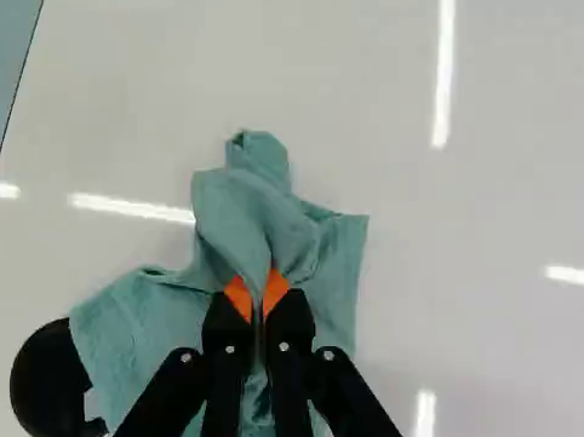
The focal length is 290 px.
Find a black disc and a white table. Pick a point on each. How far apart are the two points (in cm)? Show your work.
Black disc: pixel (45, 383), depth ≈ 19.9 cm
White table: pixel (341, 40), depth ≈ 24.6 cm
Difference in the image plane ≈ 34.8 cm
Depth difference = 24.6 − 19.9 = 4.7 cm
Distance = √(difference in the image plane² + depth difference²) = √(34.8² + 4.7²) = 35.1 cm
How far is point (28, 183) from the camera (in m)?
0.226
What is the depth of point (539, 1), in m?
0.252
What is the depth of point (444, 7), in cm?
25.1
